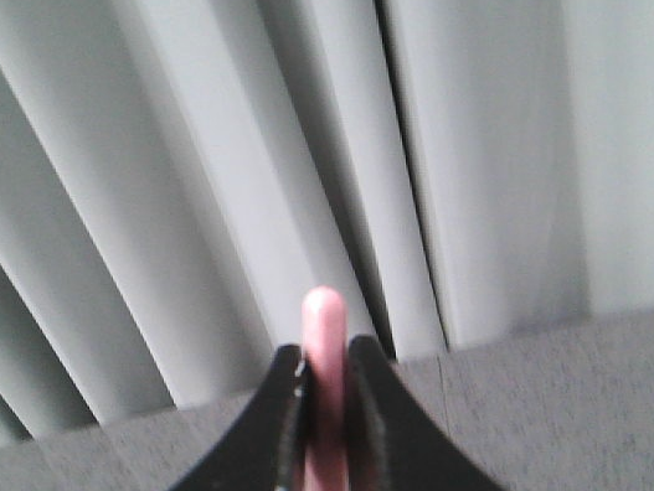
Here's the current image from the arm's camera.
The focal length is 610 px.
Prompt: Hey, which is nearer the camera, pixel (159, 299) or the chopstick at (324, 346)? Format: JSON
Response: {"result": "chopstick at (324, 346)"}

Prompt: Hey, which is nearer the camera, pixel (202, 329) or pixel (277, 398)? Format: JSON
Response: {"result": "pixel (277, 398)"}

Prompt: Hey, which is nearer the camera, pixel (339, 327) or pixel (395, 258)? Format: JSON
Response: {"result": "pixel (339, 327)"}

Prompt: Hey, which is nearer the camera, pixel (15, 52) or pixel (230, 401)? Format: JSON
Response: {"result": "pixel (15, 52)"}

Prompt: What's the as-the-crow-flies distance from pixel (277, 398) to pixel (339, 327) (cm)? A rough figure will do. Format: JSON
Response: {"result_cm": 2}

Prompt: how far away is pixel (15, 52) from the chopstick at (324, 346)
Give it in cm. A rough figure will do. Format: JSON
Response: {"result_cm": 38}

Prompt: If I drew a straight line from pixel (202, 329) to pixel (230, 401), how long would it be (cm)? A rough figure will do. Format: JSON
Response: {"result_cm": 7}

